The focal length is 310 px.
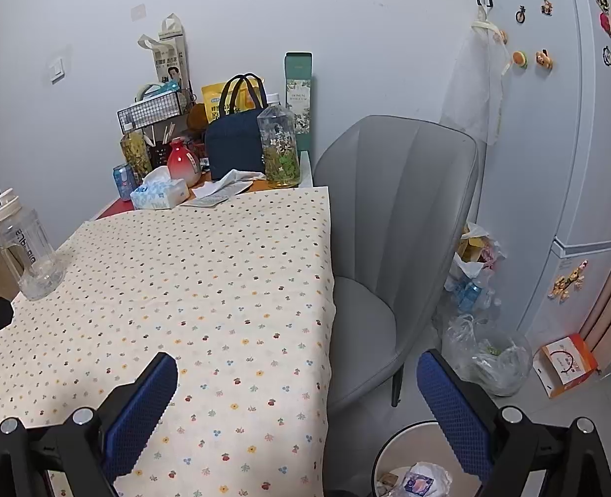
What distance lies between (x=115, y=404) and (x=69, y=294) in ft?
1.784

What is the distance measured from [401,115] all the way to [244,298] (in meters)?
0.951

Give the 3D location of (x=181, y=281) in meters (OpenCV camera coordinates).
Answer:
(-0.196, 0.050, 0.450)

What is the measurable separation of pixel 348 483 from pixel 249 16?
5.183 ft

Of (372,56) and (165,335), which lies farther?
(372,56)

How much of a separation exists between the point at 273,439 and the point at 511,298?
110.8 centimetres

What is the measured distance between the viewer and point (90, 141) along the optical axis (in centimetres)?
104.1

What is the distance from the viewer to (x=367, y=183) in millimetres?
772

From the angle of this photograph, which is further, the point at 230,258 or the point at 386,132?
the point at 386,132

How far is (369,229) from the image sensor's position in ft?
2.618

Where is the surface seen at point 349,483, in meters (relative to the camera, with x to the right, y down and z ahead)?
(0.144, 0.718, 0.722)

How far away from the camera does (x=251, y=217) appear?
609mm

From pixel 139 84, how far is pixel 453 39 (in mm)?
1206

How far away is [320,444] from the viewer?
0.250 metres

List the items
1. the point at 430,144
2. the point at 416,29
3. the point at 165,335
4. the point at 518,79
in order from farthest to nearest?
the point at 416,29 > the point at 518,79 > the point at 430,144 > the point at 165,335

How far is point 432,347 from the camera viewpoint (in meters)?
1.138

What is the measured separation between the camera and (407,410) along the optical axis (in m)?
0.924

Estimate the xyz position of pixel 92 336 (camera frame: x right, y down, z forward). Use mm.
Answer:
(-313, 125, 354)

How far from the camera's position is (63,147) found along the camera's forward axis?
1038mm

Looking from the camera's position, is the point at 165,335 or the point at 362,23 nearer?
the point at 165,335

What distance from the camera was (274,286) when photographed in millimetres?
420

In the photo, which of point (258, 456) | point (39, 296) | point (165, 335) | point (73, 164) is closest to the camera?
point (258, 456)

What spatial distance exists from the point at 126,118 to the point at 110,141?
25.5 cm
